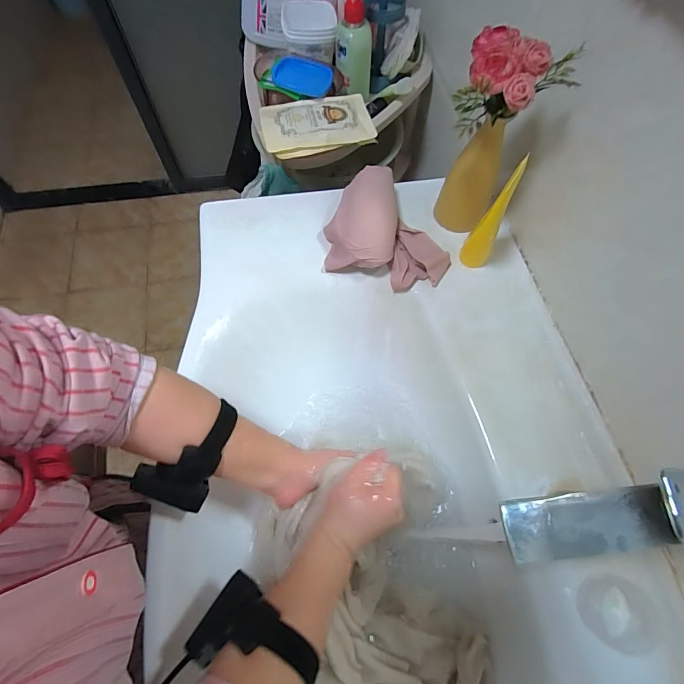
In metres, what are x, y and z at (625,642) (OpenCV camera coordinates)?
(0.264, 0.280, 0.350)

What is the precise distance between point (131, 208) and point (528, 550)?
1905 mm

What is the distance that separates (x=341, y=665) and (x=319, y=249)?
498 mm

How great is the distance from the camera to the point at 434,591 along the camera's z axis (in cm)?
43.9

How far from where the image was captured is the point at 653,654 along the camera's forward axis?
345mm

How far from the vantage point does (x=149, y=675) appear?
32.6 centimetres

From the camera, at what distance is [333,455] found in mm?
416

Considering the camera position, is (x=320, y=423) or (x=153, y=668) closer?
(x=153, y=668)

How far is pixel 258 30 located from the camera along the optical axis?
716 millimetres

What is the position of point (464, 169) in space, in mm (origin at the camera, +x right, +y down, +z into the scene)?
(165, -231, 504)

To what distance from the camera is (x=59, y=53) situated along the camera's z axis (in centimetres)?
177.4

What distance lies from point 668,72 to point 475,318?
29.1 cm

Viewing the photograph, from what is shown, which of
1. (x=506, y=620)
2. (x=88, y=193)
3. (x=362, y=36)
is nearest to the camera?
(x=506, y=620)

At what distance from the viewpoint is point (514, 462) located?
466mm

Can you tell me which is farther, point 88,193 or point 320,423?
point 88,193

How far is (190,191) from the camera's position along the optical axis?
1671mm

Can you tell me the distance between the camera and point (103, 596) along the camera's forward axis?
10.82 inches

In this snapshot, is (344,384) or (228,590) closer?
(228,590)

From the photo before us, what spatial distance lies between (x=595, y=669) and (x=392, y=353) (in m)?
0.393

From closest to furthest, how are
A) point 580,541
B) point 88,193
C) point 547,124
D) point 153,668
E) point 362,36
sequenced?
point 580,541
point 153,668
point 547,124
point 362,36
point 88,193

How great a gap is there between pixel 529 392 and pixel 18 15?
8.691ft

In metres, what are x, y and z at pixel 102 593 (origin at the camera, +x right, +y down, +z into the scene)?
(-0.175, 0.185, 0.275)

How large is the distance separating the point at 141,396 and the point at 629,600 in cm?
48.7
